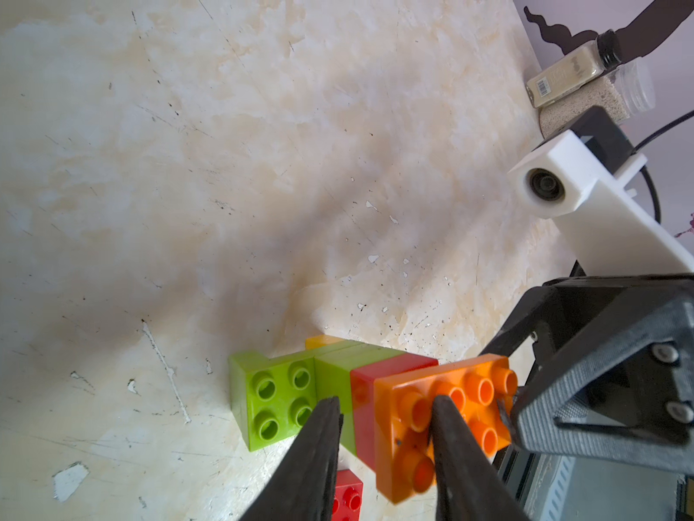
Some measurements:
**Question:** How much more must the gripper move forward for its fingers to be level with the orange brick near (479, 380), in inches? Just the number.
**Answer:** 0.5

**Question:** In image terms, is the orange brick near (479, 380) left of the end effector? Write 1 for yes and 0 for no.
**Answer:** 0

